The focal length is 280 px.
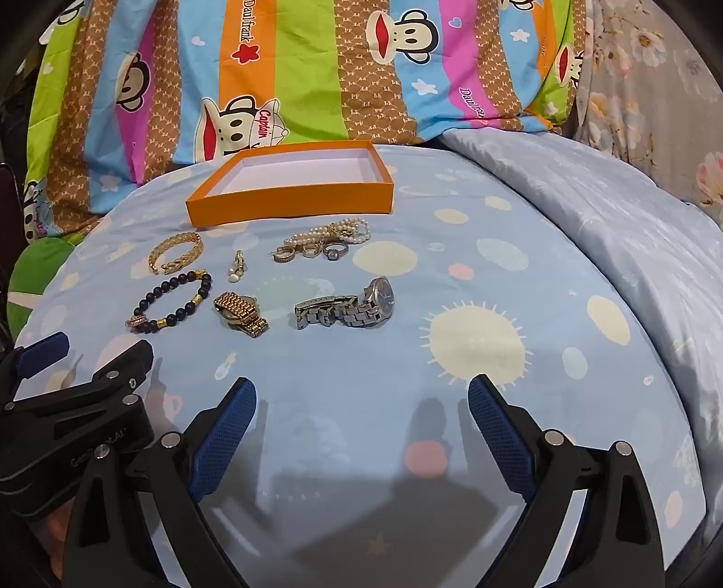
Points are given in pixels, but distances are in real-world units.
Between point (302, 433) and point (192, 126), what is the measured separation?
0.679 metres

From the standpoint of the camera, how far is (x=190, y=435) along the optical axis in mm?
67

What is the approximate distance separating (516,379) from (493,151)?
40.9 centimetres

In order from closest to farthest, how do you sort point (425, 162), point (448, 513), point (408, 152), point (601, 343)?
point (448, 513)
point (601, 343)
point (425, 162)
point (408, 152)

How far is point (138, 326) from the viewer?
6.08 inches

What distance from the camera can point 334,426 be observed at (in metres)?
0.121

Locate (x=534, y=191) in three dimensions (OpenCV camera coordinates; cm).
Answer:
(22.4, -13.5, 30.0)

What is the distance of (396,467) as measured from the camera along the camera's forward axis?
0.107 meters

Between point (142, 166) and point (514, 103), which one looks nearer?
point (142, 166)

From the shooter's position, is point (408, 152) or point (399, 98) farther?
point (399, 98)

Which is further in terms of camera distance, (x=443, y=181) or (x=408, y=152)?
(x=408, y=152)

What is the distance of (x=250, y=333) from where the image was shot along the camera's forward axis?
0.156 meters

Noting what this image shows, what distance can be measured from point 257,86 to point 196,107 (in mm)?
149

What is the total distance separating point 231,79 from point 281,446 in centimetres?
69.9

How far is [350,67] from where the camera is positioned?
0.504 metres

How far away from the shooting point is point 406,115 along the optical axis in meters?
0.514

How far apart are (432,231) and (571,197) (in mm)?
224

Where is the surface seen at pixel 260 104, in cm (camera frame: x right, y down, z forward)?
(-22.3, -42.2, 49.3)

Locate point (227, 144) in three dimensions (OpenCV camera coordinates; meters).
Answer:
(-0.285, -0.323, 0.492)

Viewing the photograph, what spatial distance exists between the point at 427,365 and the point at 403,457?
0.052 m

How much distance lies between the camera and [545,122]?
662 millimetres

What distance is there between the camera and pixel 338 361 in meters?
0.147

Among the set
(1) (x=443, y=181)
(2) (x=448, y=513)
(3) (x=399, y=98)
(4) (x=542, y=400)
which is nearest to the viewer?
(2) (x=448, y=513)
